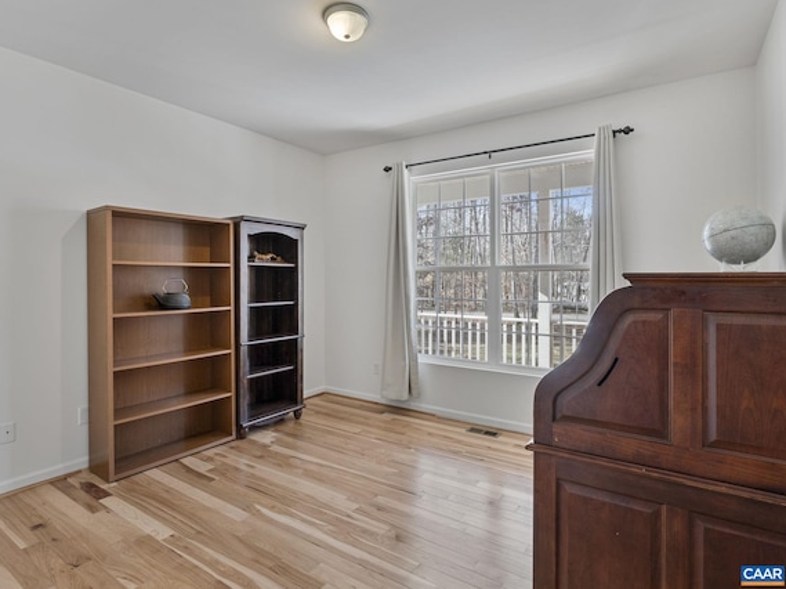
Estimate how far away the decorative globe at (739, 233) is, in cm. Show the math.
Endpoints: (702, 236), (776, 236)
True size: about 28.6 cm
Apparent size = 776 - 702 = 74 px
Focal length: about 440 px
Depth = focal length * true size / apparent size = 440 * 28.6 / 74 = 170.1 cm
